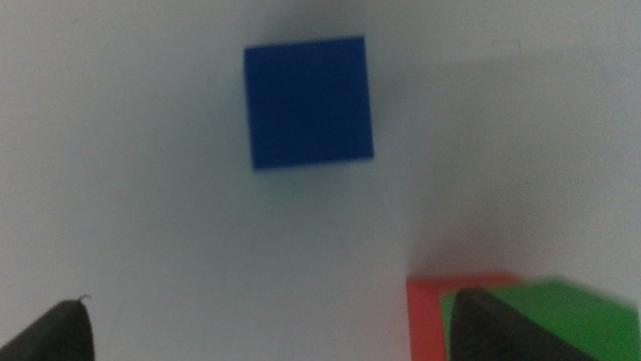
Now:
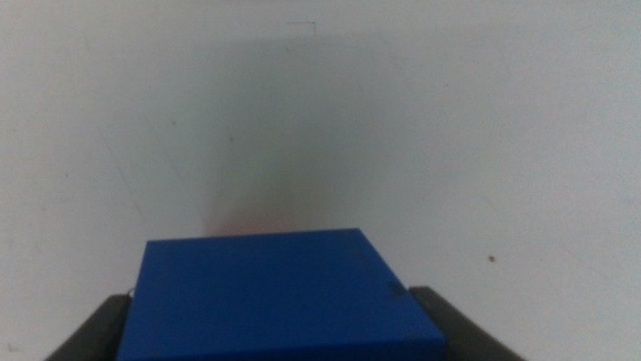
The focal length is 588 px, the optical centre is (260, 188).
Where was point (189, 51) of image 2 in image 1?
[389, 80]
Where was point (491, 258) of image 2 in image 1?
out of view
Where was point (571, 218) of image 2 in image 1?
out of view
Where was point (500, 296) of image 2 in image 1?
out of view
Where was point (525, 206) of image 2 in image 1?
out of view
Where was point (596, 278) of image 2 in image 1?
out of view
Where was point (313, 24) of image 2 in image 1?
[517, 42]
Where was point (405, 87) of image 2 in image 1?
[620, 103]
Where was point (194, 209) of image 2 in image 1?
[400, 242]
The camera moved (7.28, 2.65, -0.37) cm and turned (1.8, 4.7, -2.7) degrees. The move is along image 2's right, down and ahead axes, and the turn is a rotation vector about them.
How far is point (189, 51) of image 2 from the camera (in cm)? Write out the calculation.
Match in image 1: (389, 80)
Lens distortion: small
Corrected for the turn = (389, 80) rotated by (-1.8, -4.7, 2.7) degrees = (343, 105)
Parallax in x = 343 - 189 = 154 px
Pixels from centre = 343 - 260 = 83 px
Depth = (focal length * move right - pixels from centre * move ahead) / parallax = (588 * 7.28 - 83 * (-0.37)) / 154 = (4280.64 - (-30.71)) / 154 = 4311.35 / 154 = 28.0 cm
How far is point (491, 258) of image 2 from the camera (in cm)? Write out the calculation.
Match in image 1: out of view, so can't triangulate
Estimated depth: about 29.4 cm
